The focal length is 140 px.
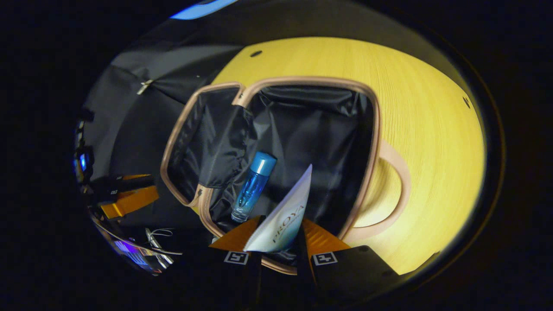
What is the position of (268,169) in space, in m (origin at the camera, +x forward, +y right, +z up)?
(0.241, -0.016, -0.021)

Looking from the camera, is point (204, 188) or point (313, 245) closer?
point (313, 245)

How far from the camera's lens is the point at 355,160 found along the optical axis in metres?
0.177

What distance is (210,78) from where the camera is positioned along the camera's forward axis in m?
0.590

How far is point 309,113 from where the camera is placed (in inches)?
10.05

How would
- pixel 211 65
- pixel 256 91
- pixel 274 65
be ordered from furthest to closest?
pixel 211 65 > pixel 274 65 > pixel 256 91

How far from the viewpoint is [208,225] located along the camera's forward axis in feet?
0.638

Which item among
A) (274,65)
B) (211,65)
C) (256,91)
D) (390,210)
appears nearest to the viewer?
(390,210)

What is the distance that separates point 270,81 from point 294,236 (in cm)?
28.0

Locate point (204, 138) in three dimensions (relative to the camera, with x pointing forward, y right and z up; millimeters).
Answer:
(277, -162, 52)

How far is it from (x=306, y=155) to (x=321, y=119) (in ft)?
0.277

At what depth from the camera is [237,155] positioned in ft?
0.823

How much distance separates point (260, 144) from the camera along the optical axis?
27.3 cm

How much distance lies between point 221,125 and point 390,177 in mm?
326

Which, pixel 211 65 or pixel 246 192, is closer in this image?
pixel 246 192

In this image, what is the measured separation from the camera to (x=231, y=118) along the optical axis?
22.9 cm

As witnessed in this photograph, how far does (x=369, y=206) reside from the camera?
19.4cm

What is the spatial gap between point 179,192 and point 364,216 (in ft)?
1.248

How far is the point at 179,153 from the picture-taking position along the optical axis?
12.16 inches

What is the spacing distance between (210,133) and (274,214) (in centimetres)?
24.9

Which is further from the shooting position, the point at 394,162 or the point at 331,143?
the point at 331,143

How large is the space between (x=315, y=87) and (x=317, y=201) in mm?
215

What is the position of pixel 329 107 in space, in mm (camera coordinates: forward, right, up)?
(223, 95, 107)
